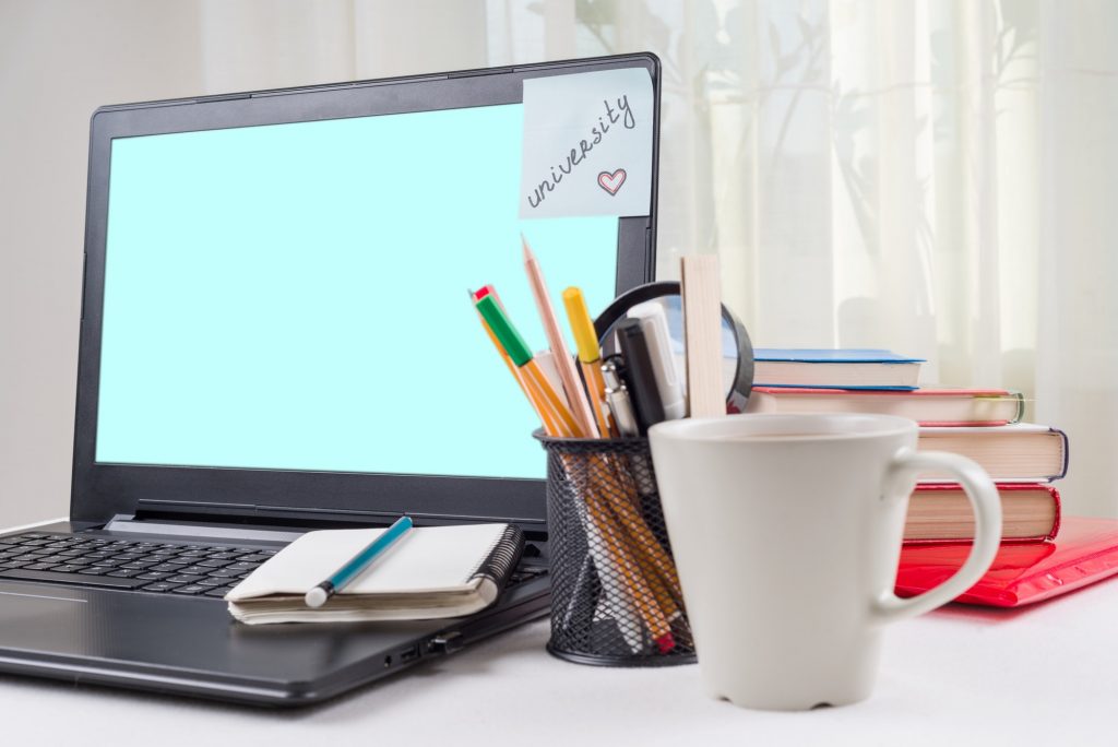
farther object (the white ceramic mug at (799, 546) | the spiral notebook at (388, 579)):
the spiral notebook
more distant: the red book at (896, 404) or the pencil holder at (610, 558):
the red book
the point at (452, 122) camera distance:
0.879 m
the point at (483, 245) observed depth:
0.860 m
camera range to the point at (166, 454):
0.944 m
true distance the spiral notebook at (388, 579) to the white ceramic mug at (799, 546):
0.183 m
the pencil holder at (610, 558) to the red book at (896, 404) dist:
0.196 m
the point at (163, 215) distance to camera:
0.964 m
